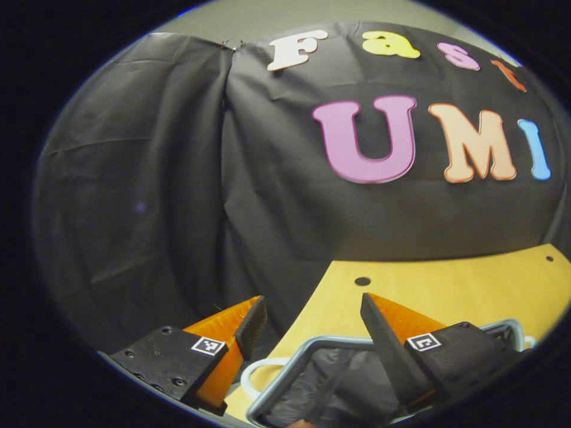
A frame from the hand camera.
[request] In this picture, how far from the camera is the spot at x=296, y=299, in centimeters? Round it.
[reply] 80
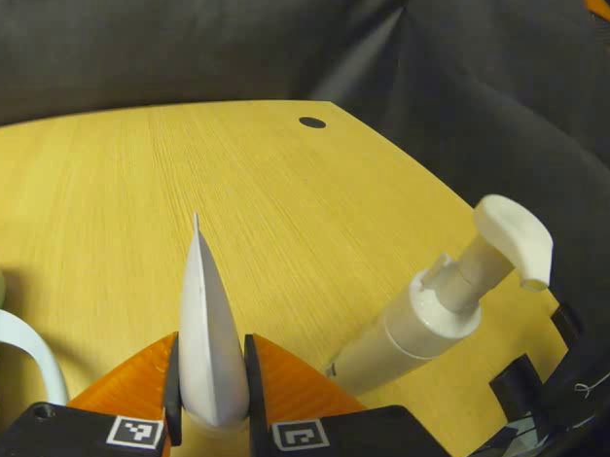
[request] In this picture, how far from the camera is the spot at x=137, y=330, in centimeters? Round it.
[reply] 21
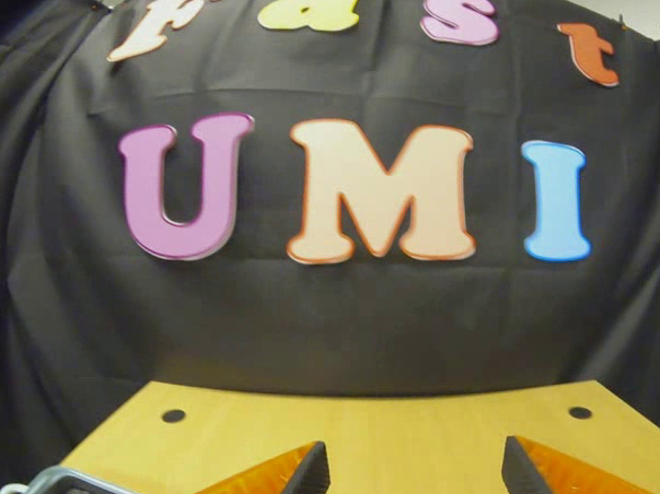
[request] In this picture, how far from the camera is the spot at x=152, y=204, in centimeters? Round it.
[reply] 64
